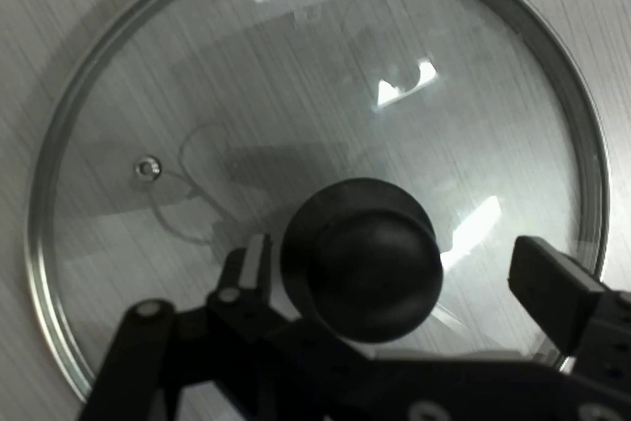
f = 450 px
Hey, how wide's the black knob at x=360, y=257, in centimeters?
My estimate is 5.4 cm.
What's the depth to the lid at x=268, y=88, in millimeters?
About 186 mm from the camera.
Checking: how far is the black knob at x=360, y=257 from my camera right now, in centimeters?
Estimated at 13.8 cm.
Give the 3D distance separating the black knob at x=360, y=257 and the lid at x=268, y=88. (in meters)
About 0.086 m, straight-line.
